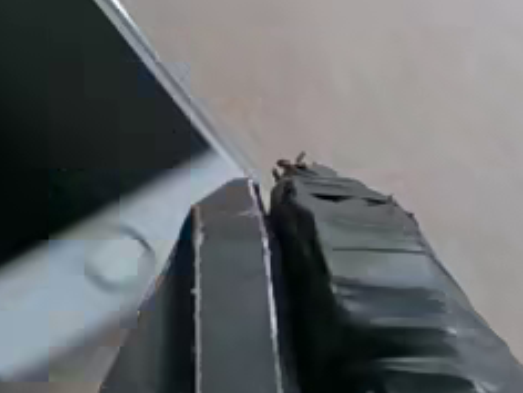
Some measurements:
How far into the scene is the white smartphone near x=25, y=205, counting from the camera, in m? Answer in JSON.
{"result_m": 0.151}

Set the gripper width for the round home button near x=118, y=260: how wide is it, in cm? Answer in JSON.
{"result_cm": 1.1}

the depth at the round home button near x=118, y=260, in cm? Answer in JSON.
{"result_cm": 15.1}

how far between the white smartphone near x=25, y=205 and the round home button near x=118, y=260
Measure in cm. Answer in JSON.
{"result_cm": 1.9}

